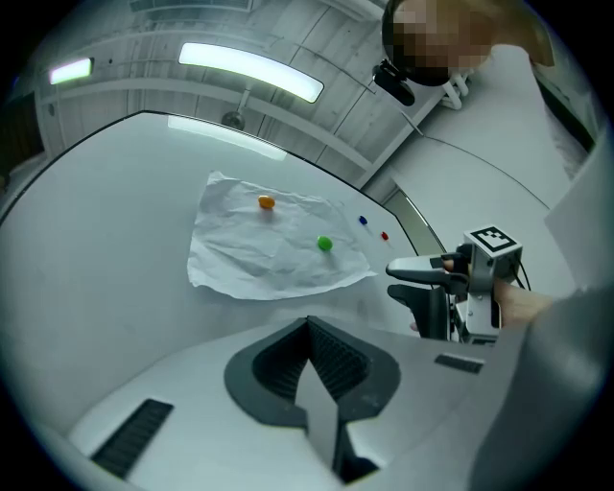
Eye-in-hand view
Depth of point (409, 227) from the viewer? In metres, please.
The depth of point (409, 227) is 1.379 m.
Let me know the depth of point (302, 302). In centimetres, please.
From the viewpoint of this photo, point (302, 302) is 17.2 cm away.
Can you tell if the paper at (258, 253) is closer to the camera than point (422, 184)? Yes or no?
yes
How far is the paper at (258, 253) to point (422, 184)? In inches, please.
A straight line from the paper at (258, 253) to point (422, 184) would be 64.4 in long.
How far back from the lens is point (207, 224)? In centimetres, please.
Point (207, 224) lies at roughly 16.3 cm from the camera.
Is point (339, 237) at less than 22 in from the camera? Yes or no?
yes
